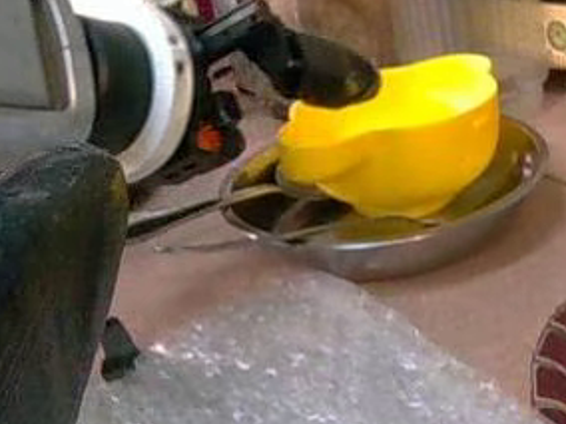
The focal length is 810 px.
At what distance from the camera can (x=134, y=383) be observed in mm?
297

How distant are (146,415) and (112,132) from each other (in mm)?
96

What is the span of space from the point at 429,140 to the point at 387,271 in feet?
0.199

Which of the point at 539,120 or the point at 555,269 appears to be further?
the point at 539,120

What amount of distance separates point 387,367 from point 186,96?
11.2 cm

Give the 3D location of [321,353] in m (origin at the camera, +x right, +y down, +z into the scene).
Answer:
(0.014, 0.049, 0.283)

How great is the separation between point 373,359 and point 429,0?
284mm

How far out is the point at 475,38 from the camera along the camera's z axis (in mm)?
487

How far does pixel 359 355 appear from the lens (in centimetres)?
27.6

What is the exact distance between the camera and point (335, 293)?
0.319 meters

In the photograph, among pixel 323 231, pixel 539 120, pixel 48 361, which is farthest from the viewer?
pixel 539 120

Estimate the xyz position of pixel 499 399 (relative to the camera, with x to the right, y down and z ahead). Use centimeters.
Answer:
(6.5, 5.6, 24.1)

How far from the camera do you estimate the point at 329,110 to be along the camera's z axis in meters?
0.394

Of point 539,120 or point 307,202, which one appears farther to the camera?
point 539,120

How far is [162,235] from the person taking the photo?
1.446 ft

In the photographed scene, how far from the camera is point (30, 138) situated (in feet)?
0.752

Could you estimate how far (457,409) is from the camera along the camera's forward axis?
0.787 ft

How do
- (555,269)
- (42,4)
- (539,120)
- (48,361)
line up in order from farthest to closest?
1. (539,120)
2. (555,269)
3. (42,4)
4. (48,361)

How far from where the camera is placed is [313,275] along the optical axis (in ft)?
1.099

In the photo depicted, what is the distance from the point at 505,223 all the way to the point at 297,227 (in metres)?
0.097

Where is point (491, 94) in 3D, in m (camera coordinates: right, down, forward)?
(0.098, -0.055, 0.365)

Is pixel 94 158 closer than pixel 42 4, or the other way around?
pixel 94 158
